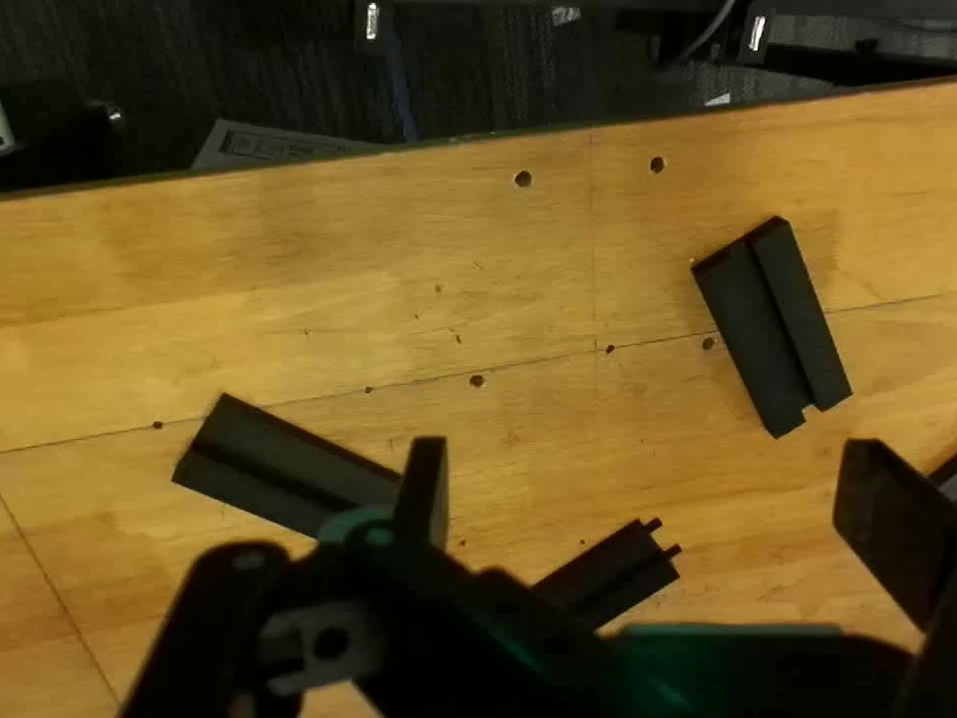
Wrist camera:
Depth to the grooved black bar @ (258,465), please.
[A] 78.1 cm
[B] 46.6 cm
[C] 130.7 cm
B
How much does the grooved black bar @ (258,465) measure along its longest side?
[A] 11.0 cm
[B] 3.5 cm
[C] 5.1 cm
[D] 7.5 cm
A
